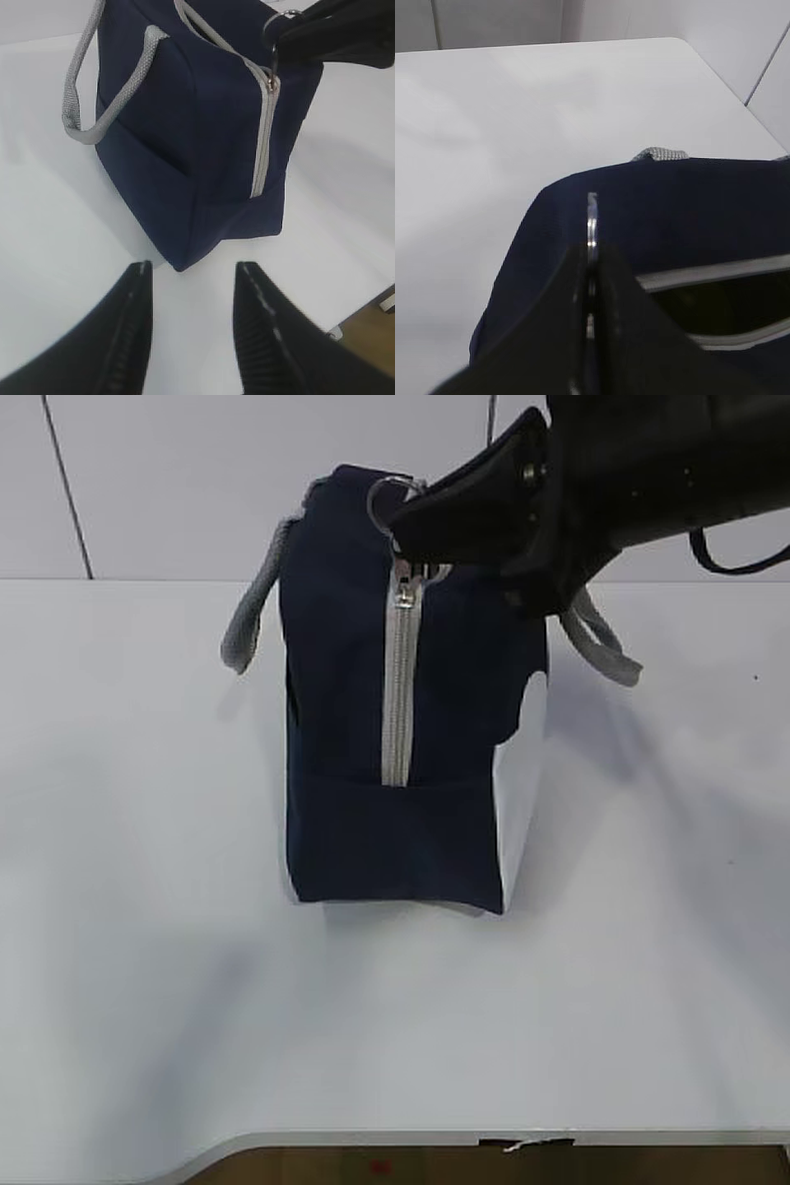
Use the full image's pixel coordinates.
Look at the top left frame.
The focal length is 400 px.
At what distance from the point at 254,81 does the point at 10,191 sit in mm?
330

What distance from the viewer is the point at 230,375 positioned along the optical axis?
0.393 metres

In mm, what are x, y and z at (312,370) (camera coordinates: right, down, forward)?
(19, 28, 69)

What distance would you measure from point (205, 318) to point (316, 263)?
0.521ft

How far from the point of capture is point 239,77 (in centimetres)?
25.0

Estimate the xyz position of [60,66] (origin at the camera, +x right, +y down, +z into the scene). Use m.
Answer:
(-0.209, -0.200, 0.609)

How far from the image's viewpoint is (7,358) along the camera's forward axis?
358 mm

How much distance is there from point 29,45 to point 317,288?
0.544 m

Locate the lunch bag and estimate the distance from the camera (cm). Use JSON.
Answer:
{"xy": [186, 148], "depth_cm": 27.9}

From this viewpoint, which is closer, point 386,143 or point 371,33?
point 371,33

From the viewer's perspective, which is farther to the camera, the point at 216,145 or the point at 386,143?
the point at 386,143

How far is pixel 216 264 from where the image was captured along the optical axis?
0.460 meters

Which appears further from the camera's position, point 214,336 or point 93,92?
point 93,92

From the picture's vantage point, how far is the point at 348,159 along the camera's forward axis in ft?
2.023

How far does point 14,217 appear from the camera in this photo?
44.0cm

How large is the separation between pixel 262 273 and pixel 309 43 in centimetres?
18.7

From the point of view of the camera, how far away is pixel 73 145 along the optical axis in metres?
0.520

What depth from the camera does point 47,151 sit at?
505mm
